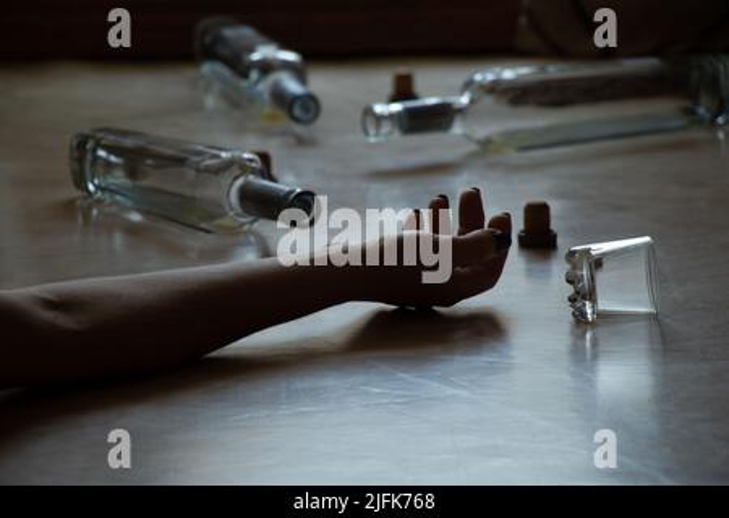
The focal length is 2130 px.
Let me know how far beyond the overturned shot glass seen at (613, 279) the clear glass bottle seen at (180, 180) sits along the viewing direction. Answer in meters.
0.29
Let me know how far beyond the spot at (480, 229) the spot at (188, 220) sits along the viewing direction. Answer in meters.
0.29
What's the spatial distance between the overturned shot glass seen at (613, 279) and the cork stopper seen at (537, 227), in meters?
0.19
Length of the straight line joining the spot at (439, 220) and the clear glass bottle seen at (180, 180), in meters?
0.37
